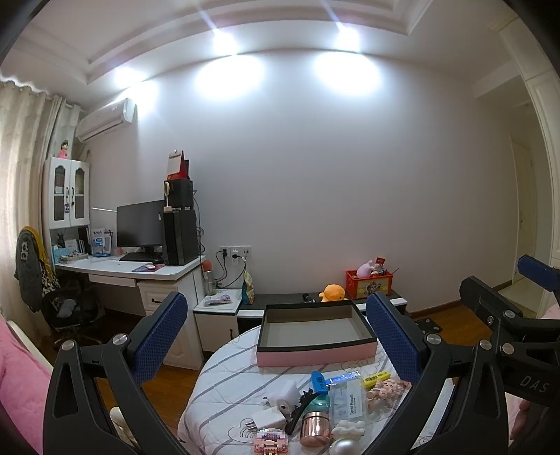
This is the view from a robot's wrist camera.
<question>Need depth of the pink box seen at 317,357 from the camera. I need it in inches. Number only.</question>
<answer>16.3</answer>
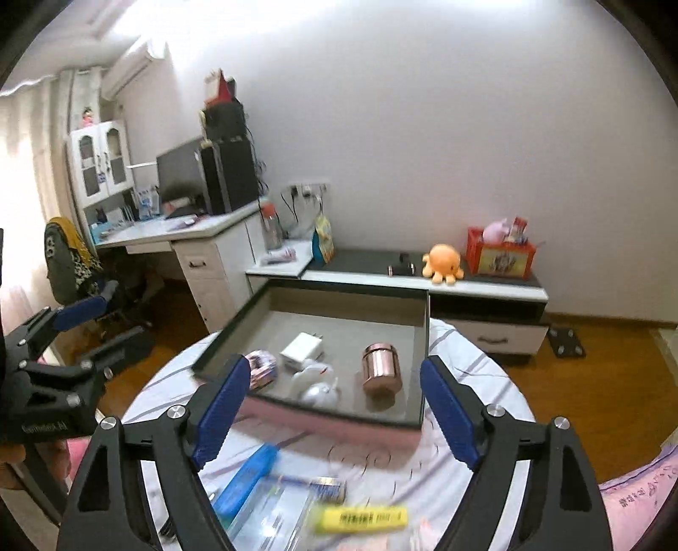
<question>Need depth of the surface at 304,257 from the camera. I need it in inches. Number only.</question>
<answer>51.3</answer>
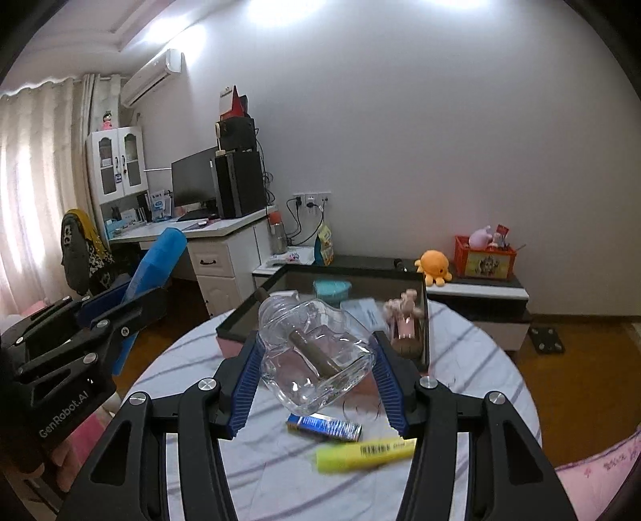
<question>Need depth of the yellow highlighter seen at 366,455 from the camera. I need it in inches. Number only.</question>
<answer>7.1</answer>
